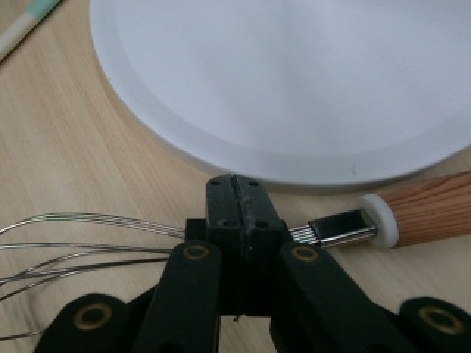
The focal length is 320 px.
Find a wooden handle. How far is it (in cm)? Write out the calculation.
Position in the image: (448, 211)
Opposite edges: (444, 177), (456, 236)
Apparent size = sqrt((456 - 444)**2 + (236 - 177)**2) = 60 px
Physical size ~ 2.0 cm
Distance = focal length * physical size / apparent size = 320 * 2.0 / 60 = 10.7 cm
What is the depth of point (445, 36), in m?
0.134
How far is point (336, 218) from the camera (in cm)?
11.6
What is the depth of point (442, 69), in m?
0.130
